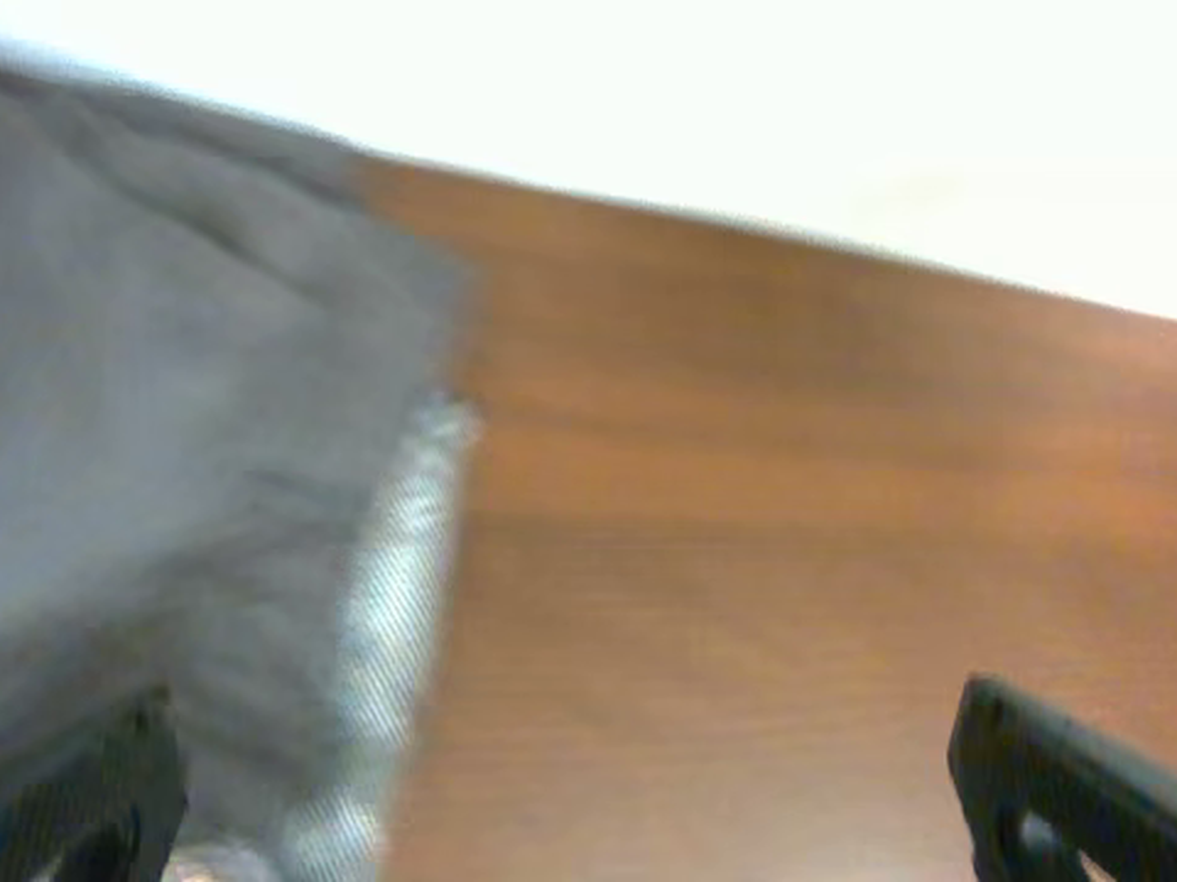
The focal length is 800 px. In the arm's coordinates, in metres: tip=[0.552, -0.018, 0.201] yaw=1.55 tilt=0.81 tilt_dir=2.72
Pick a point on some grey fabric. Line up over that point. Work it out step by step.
Grey fabric: at (116, 322)
Spot straight below the gripper: (358, 685)
Gap right in the image ~ -0.084 m
Gap up in the image ~ 0.108 m
Image right, in the arm's axes = (cos(yaw), sin(yaw)) = (cos(1.55), sin(1.55)) = (0.021, 1.000)
Image up, in the arm's axes = (-sin(yaw), cos(yaw)) = (-1.000, 0.021)
Move = gap right * image right + gap up * image up = -0.084 * (0.021, 1.000) + 0.108 * (-1.000, 0.021) = (-0.110, -0.082) m
New position = tip + move = (0.552, -0.018) + (-0.110, -0.082) = (0.442, -0.100) m
Distance to move = sqrt((-0.110)**2 + (-0.082)**2) = 0.137 m
Lined up to begin with (within 0.02 m)? 0.137 >= 0.02, so no
